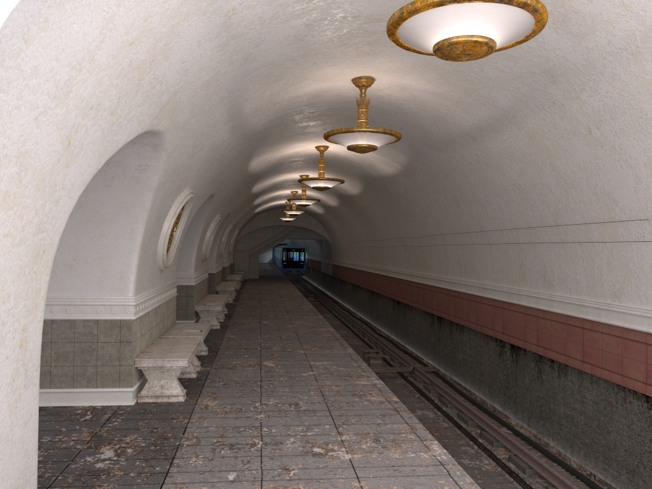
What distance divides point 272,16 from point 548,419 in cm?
689

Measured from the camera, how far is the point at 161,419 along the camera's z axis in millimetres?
5901

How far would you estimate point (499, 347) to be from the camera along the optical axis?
10.0m

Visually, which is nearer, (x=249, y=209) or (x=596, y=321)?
(x=596, y=321)

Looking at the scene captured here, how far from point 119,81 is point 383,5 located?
259 cm

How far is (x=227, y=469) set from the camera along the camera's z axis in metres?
4.61

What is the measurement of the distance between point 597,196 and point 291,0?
13.8ft

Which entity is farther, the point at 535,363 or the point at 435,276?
the point at 435,276

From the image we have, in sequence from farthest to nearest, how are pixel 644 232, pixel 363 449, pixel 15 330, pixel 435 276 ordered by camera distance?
pixel 435 276 > pixel 644 232 > pixel 363 449 > pixel 15 330

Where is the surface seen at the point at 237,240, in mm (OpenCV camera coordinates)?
(-4858, -226, 30885)

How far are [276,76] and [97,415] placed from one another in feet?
13.7

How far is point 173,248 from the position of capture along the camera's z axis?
27.9 feet

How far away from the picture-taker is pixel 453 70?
6.51 meters

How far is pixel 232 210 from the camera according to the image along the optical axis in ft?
56.2

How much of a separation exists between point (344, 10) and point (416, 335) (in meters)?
11.5

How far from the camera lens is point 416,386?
11971 millimetres

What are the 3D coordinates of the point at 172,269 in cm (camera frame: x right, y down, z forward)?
(-251, 41, 927)

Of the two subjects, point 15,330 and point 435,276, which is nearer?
point 15,330

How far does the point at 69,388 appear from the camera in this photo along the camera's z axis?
20.9 feet

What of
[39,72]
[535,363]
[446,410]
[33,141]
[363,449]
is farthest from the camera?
[446,410]

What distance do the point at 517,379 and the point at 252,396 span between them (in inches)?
187

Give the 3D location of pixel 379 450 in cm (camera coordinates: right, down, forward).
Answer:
(48, 186, 510)

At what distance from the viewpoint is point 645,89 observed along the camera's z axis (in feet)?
16.0
